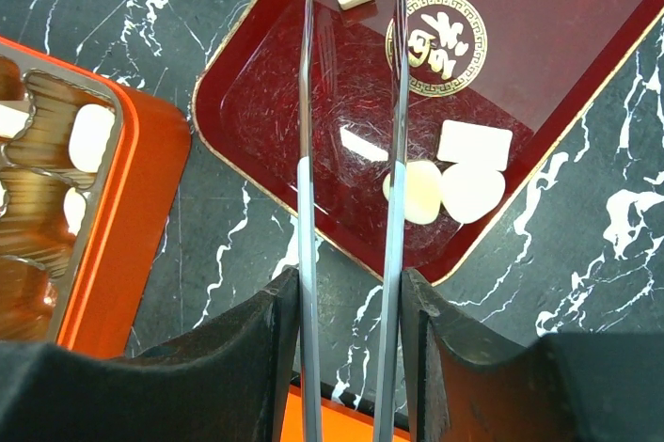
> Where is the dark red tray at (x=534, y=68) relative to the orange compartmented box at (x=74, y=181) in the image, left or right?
right
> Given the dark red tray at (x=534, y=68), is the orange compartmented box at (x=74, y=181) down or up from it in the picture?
down
